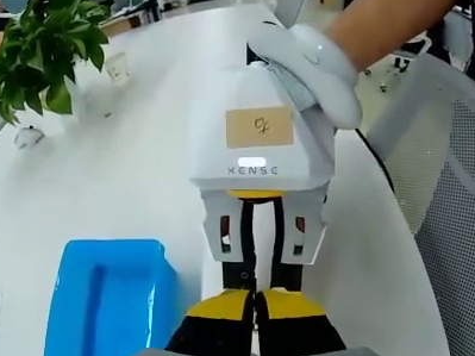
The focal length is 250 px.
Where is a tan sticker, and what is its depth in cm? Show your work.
Location: (250, 127)
Opposite edges: (226, 129), (292, 125)
Apparent size = √((292 − 226)² + (129 − 125)²) = 66 px
Real size ≈ 2.5 cm
Depth = focal length × real size / apparent size = 250 × 2.5 / 66 = 9.5 cm
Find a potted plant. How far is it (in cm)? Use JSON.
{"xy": [60, 33], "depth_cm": 30.3}
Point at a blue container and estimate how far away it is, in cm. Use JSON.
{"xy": [114, 294], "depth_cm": 21.8}
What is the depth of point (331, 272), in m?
0.224
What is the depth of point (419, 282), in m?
0.200
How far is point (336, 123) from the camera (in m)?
0.101
